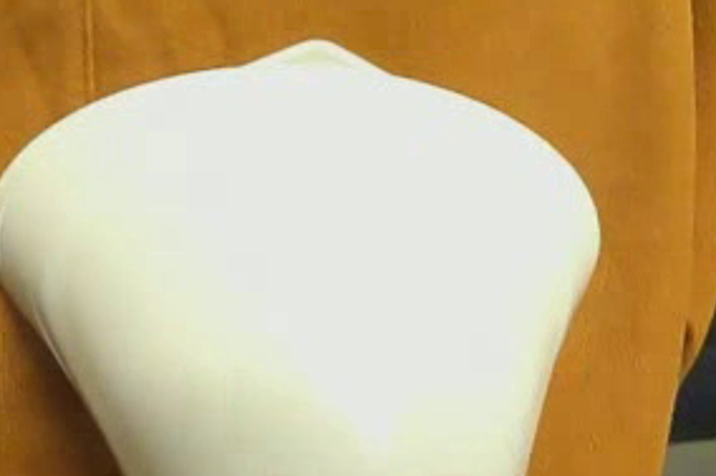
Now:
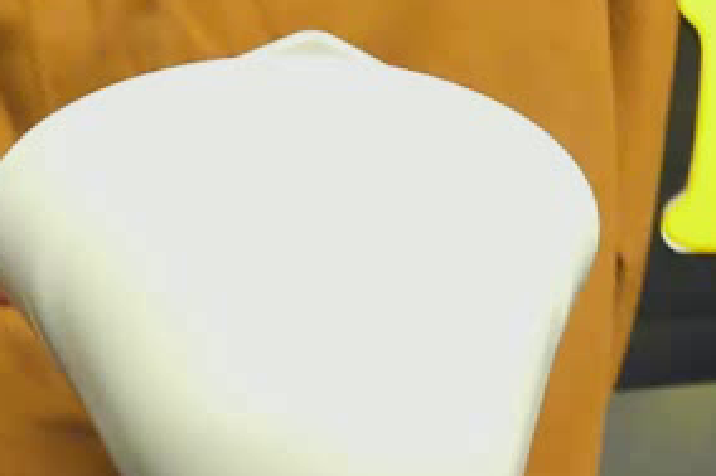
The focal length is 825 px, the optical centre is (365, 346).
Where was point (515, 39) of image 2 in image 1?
[569, 34]
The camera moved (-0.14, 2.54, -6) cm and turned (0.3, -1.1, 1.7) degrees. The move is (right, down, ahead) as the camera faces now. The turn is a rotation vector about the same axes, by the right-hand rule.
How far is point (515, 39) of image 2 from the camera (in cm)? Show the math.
Same point in image 1: (569, 34)
Lens distortion: too large to triangulate
Depth by eye ≈ 19.9 cm
